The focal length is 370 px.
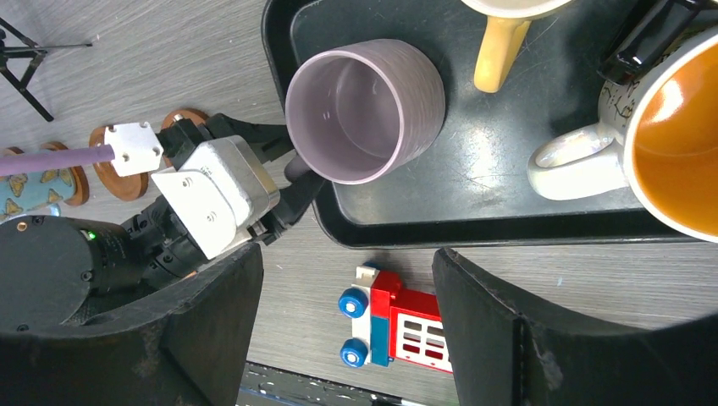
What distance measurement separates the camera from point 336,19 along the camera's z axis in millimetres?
309

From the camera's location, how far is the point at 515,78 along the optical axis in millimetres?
267

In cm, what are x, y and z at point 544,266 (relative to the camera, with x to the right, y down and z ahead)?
(16.1, 5.0, 31.0)

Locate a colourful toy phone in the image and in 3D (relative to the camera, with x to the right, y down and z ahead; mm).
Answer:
(398,330), at (42, 118, 351)

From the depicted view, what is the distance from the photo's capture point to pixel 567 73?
251 millimetres

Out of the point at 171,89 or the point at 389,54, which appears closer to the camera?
the point at 389,54

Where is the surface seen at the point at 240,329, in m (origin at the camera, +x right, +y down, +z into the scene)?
(-0.038, 0.040, 0.120)

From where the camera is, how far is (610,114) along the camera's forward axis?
0.195m

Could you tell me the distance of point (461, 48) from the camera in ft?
0.904

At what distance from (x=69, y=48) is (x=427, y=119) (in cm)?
50.8

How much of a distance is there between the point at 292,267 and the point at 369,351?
0.455 ft

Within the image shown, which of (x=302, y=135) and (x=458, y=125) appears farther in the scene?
(x=458, y=125)

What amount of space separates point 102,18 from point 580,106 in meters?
0.520

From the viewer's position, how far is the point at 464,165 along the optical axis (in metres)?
0.307

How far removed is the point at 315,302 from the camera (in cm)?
45.5

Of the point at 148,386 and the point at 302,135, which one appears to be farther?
the point at 302,135

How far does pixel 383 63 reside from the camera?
0.224 meters

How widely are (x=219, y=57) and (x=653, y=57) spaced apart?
36.2 centimetres
